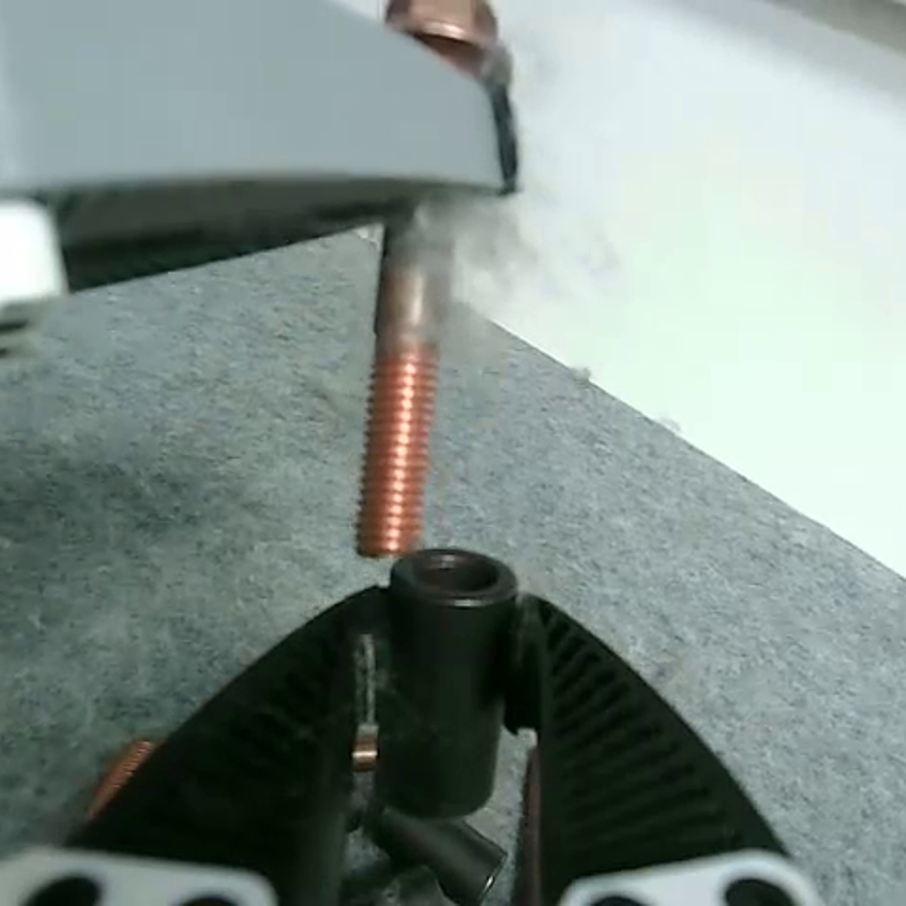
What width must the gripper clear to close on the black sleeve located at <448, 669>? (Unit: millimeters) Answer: 18 mm.
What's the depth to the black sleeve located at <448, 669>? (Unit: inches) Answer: 4.7 in.
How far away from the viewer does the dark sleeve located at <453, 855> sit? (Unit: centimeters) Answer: 22.0 cm.
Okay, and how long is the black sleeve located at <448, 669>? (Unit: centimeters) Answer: 4.0 cm.
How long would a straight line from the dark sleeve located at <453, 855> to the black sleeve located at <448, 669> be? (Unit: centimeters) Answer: 12.4 cm.
